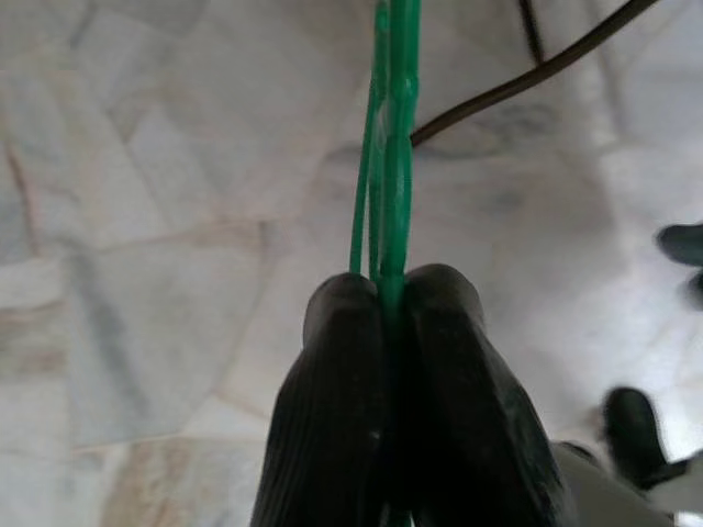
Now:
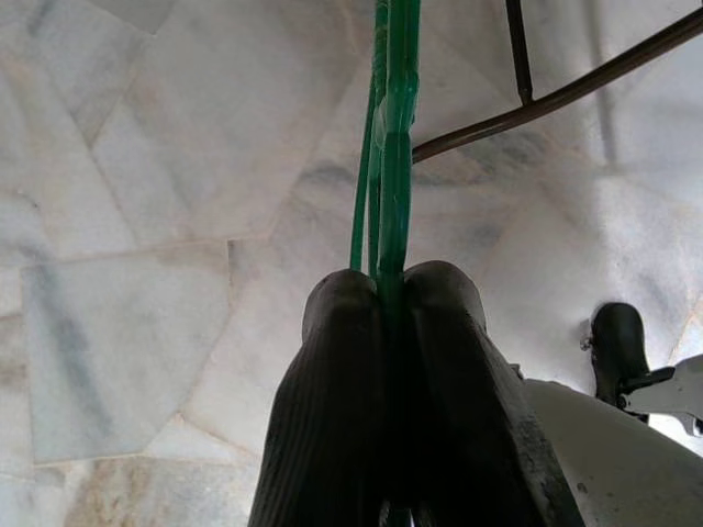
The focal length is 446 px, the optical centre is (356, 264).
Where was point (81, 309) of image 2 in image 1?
[118, 294]
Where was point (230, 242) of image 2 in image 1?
[260, 222]
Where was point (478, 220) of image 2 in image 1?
[498, 187]
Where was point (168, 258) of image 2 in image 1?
[201, 241]
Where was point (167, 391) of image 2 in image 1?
[203, 370]
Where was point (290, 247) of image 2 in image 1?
[318, 224]
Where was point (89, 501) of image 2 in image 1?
[127, 485]
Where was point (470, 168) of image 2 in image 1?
[486, 139]
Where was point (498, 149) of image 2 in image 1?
[511, 121]
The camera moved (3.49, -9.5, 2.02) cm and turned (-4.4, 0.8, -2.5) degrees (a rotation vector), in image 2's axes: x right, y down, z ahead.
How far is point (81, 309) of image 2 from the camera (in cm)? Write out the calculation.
Match in image 1: (118, 294)
Lens distortion: small
Corrected for the turn = (118, 294) rotated by (4.4, -0.8, 2.5) degrees = (110, 249)
Shift in y = 249 - 309 = -60 px
Pixels from centre = 249 - 264 = -15 px
Depth = (focal length * move down - pixels from centre * move ahead) / shift = (446 * (-9.5) - (-15) * 2.02) / (-60) = (-4237 - (-30.3)) / (-60) = -4206.7 / (-60) = 70.1 cm
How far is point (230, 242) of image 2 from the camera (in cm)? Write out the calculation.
Match in image 1: (260, 222)
Lens distortion: small
Corrected for the turn = (260, 222) rotated by (4.4, -0.8, 2.5) degrees = (255, 183)
Shift in y = 183 - 242 = -59 px
Pixels from centre = 183 - 264 = -81 px
Depth = (focal length * move down - pixels from centre * move ahead) / shift = (446 * (-9.5) - (-81) * 2.02) / (-59) = (-4237 - (-163.62)) / (-59) = -4073.38 / (-59) = 69.0 cm
